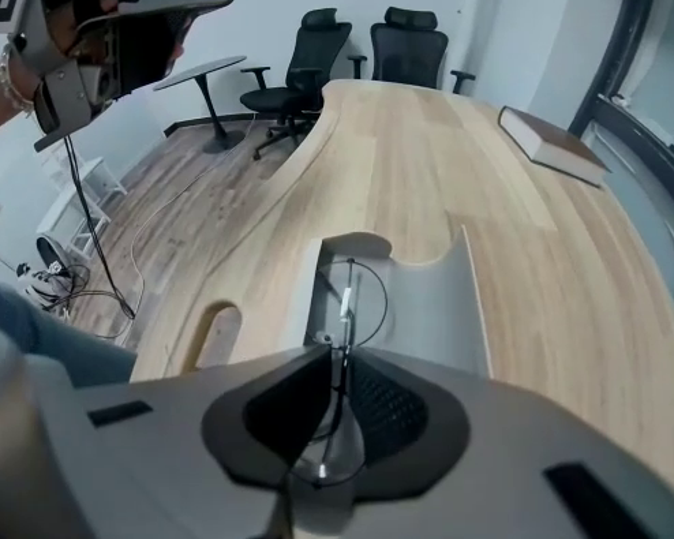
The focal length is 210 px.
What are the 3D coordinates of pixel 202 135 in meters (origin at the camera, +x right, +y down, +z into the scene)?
(-1.545, -1.473, 1.813)

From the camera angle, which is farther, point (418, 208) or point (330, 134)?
point (330, 134)

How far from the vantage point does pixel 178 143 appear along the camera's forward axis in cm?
177.6

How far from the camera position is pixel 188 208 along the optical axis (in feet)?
4.16

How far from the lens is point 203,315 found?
145mm

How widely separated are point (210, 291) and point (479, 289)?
214mm

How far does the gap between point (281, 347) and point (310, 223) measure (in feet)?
0.35

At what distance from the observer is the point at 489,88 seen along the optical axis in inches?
30.33

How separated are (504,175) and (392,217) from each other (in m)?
0.20

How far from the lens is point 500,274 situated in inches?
5.89

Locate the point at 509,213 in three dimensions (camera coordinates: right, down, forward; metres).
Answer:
(0.193, -0.059, 0.183)

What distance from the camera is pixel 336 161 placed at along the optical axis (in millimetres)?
227

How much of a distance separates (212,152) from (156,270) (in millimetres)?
1251

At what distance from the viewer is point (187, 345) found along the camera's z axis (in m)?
0.13

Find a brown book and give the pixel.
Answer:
(551, 143)

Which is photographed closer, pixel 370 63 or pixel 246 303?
pixel 246 303

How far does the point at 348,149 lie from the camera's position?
242mm

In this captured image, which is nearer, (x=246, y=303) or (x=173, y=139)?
(x=246, y=303)

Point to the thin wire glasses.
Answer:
(326, 446)
